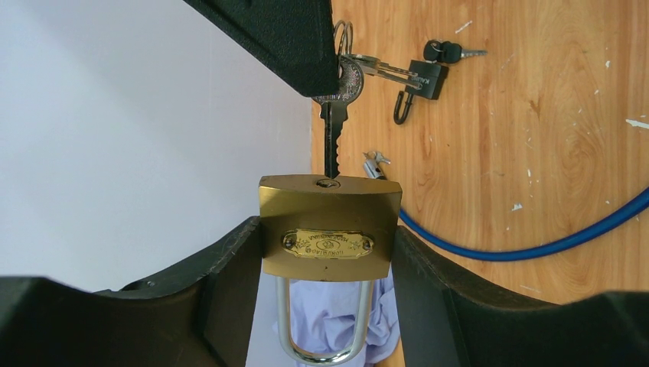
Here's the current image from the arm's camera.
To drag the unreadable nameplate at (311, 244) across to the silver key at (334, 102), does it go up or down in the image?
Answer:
up
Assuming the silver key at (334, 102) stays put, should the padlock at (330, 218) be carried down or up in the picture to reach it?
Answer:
up
